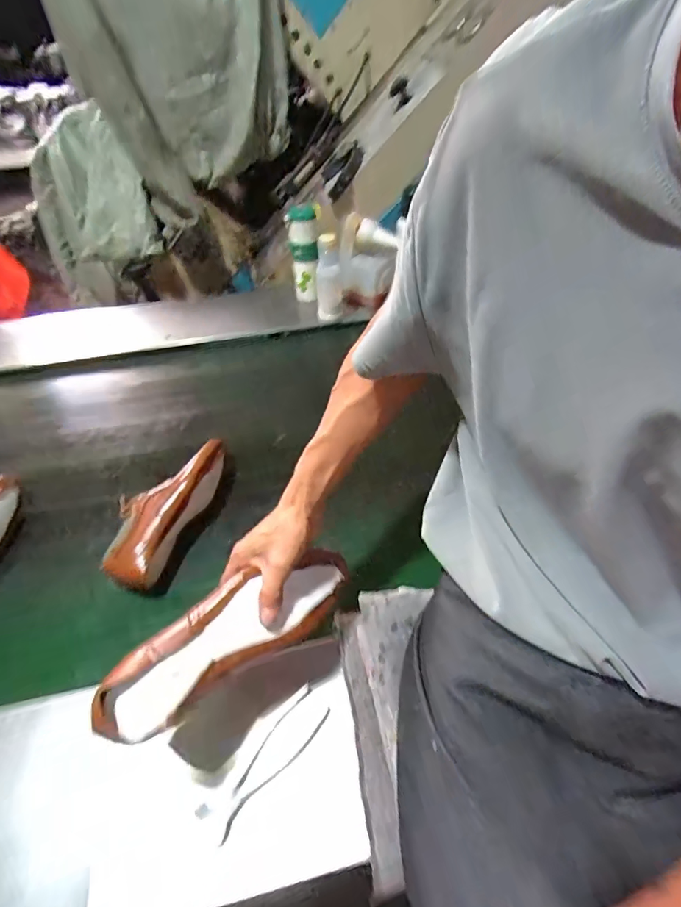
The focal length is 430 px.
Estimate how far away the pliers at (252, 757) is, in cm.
48.7
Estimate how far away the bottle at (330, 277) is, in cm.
102.6
